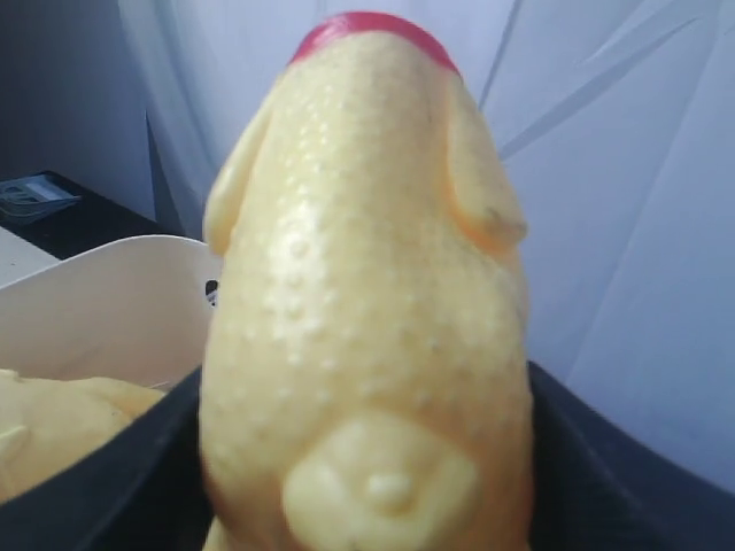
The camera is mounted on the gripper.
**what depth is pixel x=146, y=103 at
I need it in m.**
About 0.819 m.

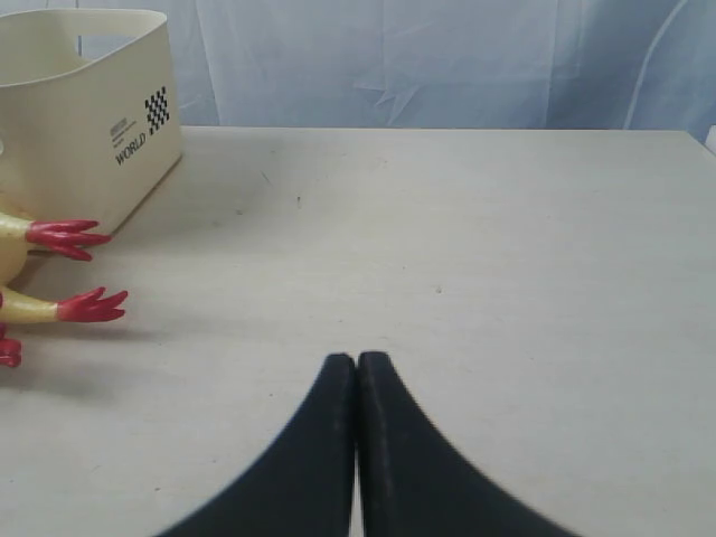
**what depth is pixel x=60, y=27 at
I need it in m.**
About 0.586 m.

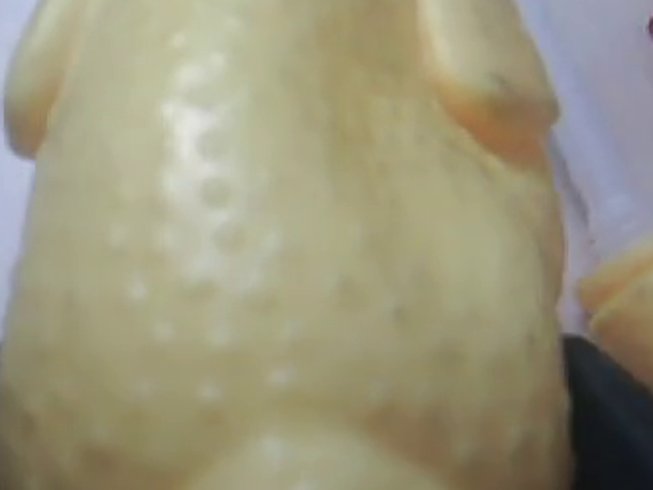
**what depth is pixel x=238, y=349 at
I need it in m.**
About 0.081 m.

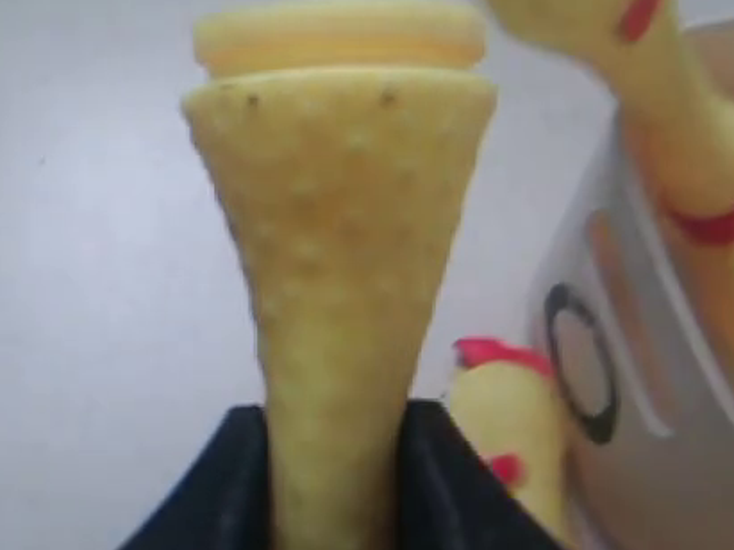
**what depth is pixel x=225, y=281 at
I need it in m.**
About 0.409 m.

